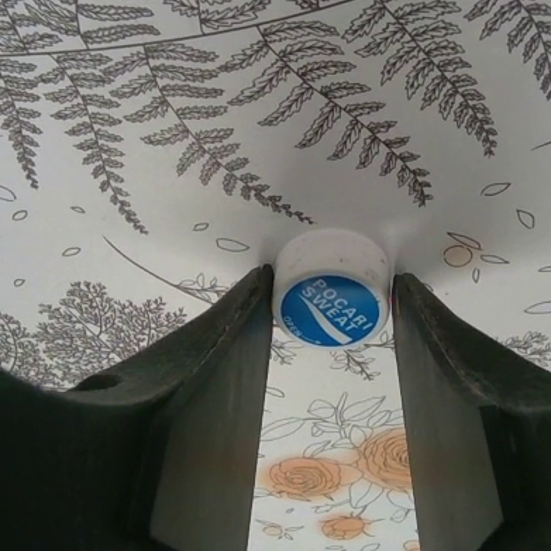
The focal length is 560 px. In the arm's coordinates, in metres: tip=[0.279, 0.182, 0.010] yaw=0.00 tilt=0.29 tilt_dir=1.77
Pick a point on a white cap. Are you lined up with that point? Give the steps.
White cap: pixel (333, 275)
Spot straight below the gripper: (331, 281)
Error right in the image ~ 0.002 m
Error up in the image ~ 0.013 m
Image right, in the arm's axes = (cos(yaw), sin(yaw)) = (cos(0.00), sin(0.00)) = (1.000, 0.000)
Image up, in the arm's axes = (-sin(yaw), cos(yaw)) = (0.000, 1.000)
Move = error right * image right + error up * image up = 0.002 * (1.000, 0.000) + 0.013 * (0.000, 1.000) = (0.002, 0.013) m
Goal = tip + move = (0.279, 0.182) + (0.002, 0.013) = (0.281, 0.195) m
Length of the move = sqrt(0.002**2 + 0.013**2) = 0.013 m
Lined up (within 0.02 m)? 0.013 < 0.02, so yes
